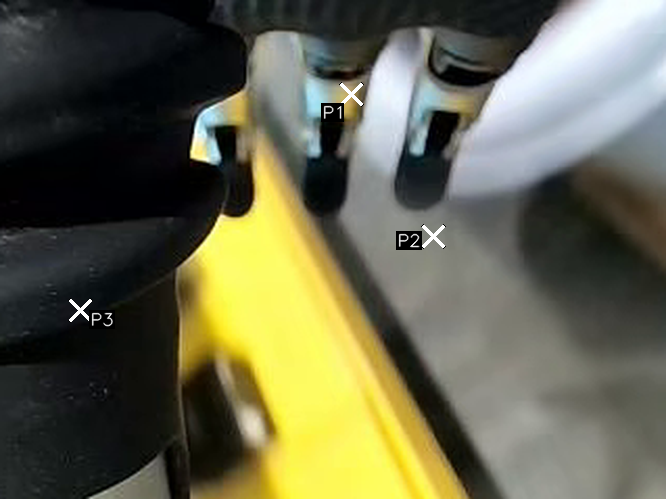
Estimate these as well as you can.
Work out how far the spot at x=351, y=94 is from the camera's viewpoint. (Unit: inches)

6.4 in

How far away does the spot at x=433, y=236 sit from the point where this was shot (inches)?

28.8 in

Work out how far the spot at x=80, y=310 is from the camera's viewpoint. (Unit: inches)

2.3 in

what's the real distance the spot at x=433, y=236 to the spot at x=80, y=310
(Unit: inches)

26.9 in

